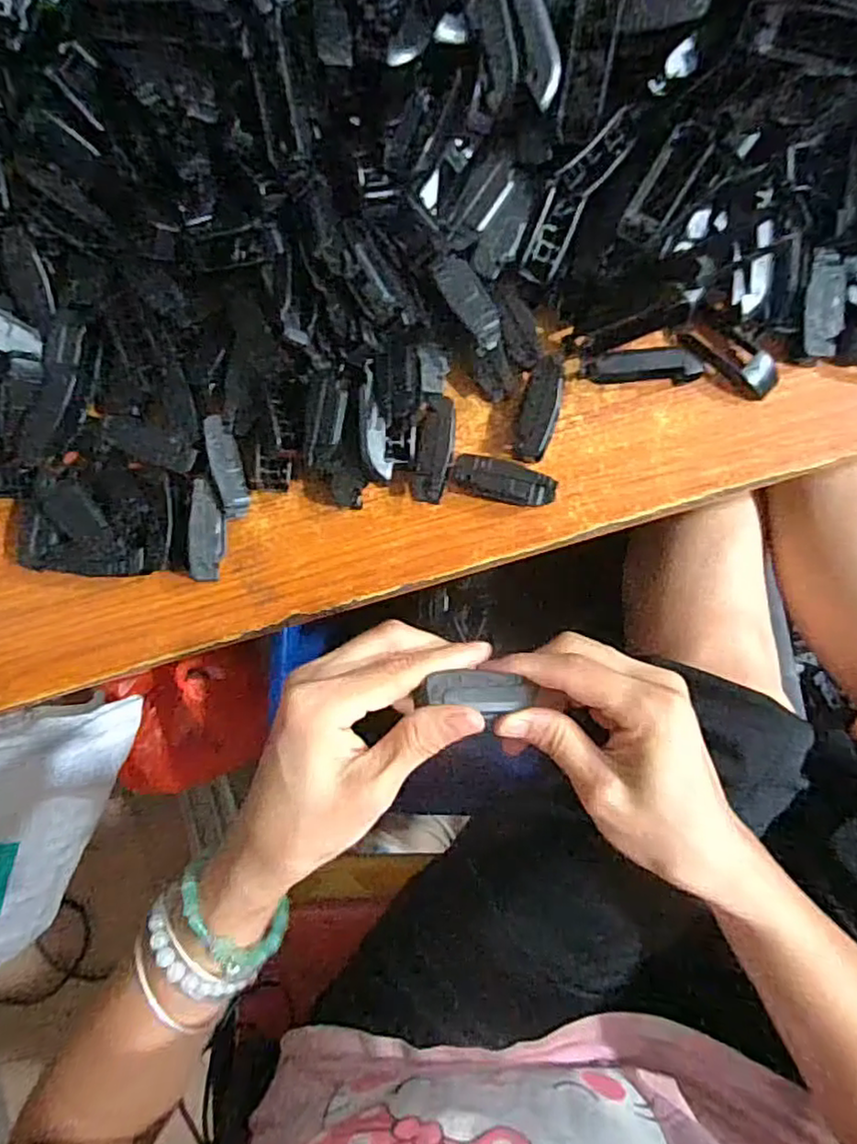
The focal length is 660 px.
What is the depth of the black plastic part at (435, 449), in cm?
31.6
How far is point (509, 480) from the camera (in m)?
0.303
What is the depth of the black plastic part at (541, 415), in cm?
31.2
